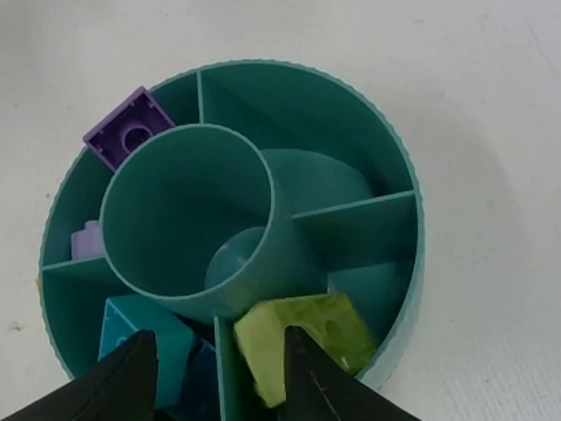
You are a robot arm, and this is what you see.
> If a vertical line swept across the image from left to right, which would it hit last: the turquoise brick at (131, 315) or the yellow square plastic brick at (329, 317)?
the yellow square plastic brick
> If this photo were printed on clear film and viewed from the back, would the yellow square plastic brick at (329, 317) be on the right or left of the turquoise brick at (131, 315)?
left
